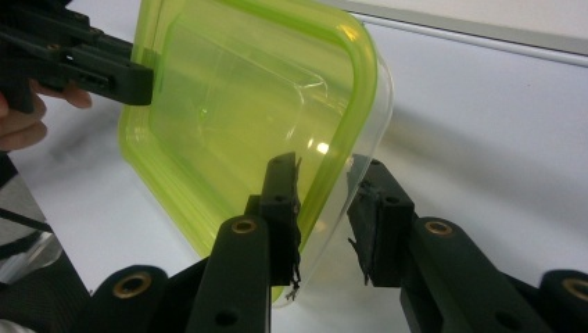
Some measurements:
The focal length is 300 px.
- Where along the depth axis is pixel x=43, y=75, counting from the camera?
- Approximately 164 mm.
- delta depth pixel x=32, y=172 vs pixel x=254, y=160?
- Roughly 116 mm farther from the camera.
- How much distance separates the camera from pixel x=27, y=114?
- Somewhere near 191 mm.
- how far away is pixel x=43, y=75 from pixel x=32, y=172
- Roughly 154 mm in a straight line.
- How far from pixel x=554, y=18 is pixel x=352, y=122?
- About 142 mm apart.
